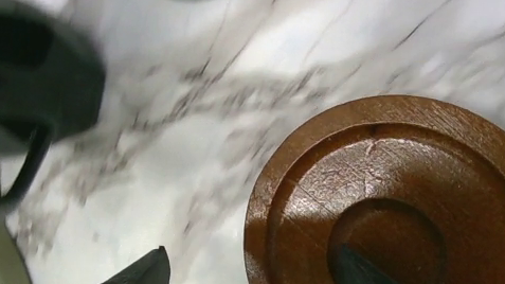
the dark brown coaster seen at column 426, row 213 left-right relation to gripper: right
